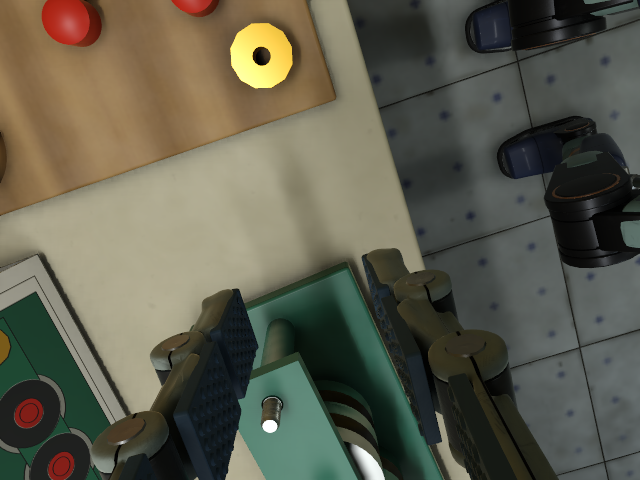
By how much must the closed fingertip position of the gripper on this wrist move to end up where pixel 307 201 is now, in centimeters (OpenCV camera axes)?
(-0.3, -4.9, 12.7)

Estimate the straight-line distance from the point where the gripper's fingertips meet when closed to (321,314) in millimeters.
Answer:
129

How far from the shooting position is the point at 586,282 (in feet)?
3.845

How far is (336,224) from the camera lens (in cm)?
29.9

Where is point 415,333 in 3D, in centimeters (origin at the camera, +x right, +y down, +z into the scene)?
(2.3, 2.2, 12.5)

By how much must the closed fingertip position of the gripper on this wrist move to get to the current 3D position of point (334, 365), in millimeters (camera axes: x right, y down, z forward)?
(12, 45, 137)

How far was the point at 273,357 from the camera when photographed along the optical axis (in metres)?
0.253

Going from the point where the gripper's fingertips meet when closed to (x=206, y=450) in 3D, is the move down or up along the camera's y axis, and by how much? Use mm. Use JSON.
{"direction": "down", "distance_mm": 20}

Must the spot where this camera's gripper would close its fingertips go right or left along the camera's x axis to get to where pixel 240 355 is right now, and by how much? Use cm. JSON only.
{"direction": "left", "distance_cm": 2.1}

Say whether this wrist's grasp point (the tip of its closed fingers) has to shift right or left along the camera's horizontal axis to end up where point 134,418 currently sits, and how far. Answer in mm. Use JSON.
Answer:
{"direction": "left", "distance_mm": 37}

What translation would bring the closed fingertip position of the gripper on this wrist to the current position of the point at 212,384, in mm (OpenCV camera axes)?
(-24, 9, -32)

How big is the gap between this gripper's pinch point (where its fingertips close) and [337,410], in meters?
0.118

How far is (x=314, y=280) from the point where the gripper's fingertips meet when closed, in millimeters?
124

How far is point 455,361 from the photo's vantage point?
104mm

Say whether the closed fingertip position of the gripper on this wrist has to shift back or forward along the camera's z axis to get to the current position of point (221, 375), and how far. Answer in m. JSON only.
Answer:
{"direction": "back", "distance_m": 0.024}

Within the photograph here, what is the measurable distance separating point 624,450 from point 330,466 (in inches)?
53.44

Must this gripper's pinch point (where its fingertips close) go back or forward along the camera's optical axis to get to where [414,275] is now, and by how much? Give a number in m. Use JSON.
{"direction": "back", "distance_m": 0.018}

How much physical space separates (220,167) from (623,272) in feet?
3.757

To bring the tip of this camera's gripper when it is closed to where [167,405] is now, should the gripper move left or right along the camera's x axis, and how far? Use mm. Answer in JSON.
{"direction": "left", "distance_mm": 32}
